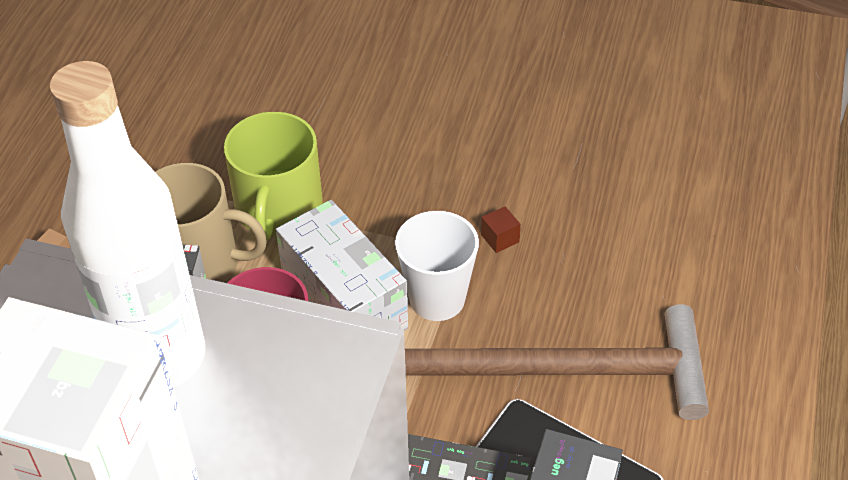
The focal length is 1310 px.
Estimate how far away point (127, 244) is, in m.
0.703
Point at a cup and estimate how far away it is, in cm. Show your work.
Position in the image: (437, 252)
Edges: (429, 211), (455, 315)
Apparent size = √((455 − 429)² + (315 − 211)²) = 107 px
Real size ≈ 10.2 cm
Distance from the camera = focal length × real size ÷ apparent size = 1310 × 10.2 ÷ 107 = 124.9 cm
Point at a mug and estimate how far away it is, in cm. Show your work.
Position in the image: (273, 155)
Edges: (230, 182), (318, 167)
Apparent size = √((318 − 230)² + (182 − 167)²) = 89 px
Real size ≈ 8.7 cm
Distance from the camera = focal length × real size ÷ apparent size = 1310 × 8.7 ÷ 89 = 128.1 cm
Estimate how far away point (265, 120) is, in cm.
131.4
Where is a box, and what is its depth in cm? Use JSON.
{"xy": [341, 265], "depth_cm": 119.7}
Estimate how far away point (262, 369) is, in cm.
81.7
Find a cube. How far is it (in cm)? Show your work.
Position in the image: (500, 229)
Edges: (492, 212), (509, 246)
Apparent size = √((509 − 492)² + (246 − 212)²) = 38 px
Real size ≈ 3.8 cm
Distance from the camera = focal length × real size ÷ apparent size = 1310 × 3.8 ÷ 38 = 131.0 cm
